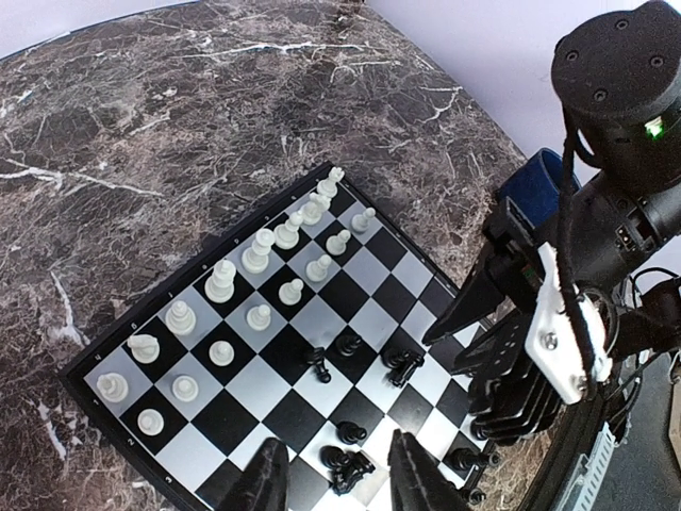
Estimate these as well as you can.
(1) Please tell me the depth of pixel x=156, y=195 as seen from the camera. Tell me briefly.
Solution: The camera sees pixel x=156, y=195 at a depth of 267 mm.
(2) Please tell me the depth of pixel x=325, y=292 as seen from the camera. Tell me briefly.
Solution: The camera sees pixel x=325, y=292 at a depth of 269 mm.
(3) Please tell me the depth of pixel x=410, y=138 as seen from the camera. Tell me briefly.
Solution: The camera sees pixel x=410, y=138 at a depth of 419 mm.
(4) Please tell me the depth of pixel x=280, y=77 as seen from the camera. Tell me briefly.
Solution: The camera sees pixel x=280, y=77 at a depth of 383 mm.
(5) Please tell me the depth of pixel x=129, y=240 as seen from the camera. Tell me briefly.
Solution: The camera sees pixel x=129, y=240 at a depth of 244 mm.
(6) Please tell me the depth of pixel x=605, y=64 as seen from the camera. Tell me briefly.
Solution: The camera sees pixel x=605, y=64 at a depth of 97 mm.
